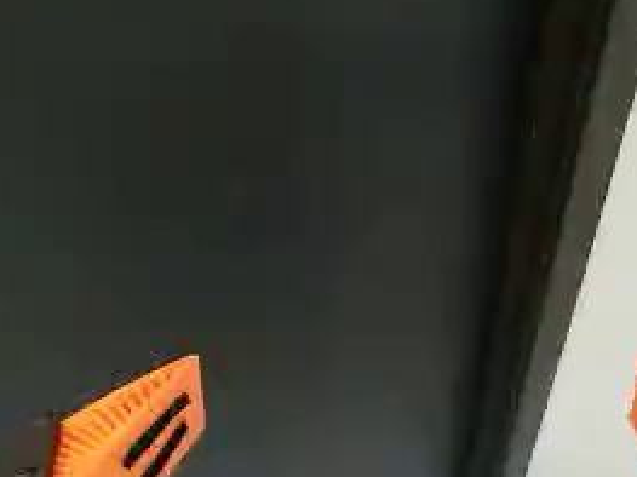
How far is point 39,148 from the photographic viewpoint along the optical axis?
0.47 meters

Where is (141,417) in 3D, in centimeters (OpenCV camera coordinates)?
(-4.6, 4.8, 16.1)

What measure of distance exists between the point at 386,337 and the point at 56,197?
352mm

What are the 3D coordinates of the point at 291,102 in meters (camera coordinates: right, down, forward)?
(-0.020, -0.107, 0.463)

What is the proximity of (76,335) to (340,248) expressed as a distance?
0.857 ft

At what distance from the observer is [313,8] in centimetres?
42.0

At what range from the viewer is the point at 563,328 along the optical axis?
1.844 ft

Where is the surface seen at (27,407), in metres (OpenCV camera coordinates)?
(-0.293, 0.174, 0.640)

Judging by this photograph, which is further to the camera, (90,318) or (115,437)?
(90,318)

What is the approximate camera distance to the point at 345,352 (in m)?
0.65

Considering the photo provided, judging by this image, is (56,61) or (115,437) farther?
(56,61)

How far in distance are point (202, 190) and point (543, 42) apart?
0.986ft

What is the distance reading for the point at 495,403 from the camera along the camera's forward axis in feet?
2.29

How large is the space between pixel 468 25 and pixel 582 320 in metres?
0.33

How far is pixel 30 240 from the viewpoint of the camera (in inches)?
20.20

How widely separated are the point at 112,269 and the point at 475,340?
1.311ft

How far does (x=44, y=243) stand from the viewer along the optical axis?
51.6 centimetres

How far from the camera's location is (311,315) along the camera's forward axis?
0.61 meters

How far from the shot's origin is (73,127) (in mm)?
458

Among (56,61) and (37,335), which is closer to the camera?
(56,61)

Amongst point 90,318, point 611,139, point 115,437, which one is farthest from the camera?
point 90,318

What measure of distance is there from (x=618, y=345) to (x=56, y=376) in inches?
23.26

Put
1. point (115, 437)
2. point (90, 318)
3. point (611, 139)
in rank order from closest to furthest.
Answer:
1. point (115, 437)
2. point (611, 139)
3. point (90, 318)
